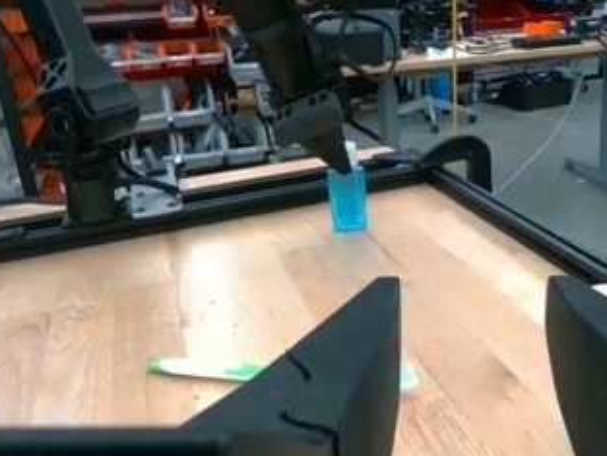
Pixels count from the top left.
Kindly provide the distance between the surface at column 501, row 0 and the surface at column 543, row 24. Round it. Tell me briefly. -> About 2.4 meters, straight-line.
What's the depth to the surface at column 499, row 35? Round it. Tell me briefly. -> The depth is 2.7 meters.
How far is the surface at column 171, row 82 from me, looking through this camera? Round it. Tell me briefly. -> About 2.3 meters from the camera.
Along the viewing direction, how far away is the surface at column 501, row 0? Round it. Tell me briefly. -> 4.9 meters.
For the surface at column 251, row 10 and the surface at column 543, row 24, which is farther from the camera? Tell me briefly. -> The farther one is the surface at column 543, row 24.
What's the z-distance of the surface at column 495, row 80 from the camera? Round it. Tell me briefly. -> About 4.6 meters from the camera.
